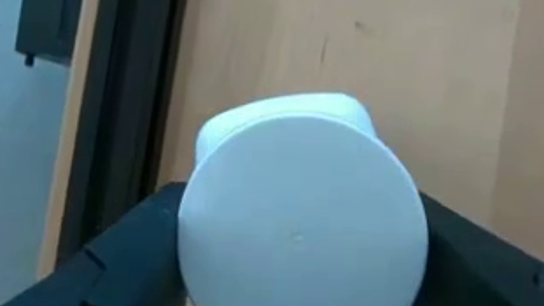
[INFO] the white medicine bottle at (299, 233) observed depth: 0.096 m
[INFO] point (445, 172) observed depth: 0.173 m
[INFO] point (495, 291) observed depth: 0.069 m
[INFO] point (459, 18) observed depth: 0.173 m
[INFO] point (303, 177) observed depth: 0.096 m
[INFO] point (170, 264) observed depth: 0.072 m
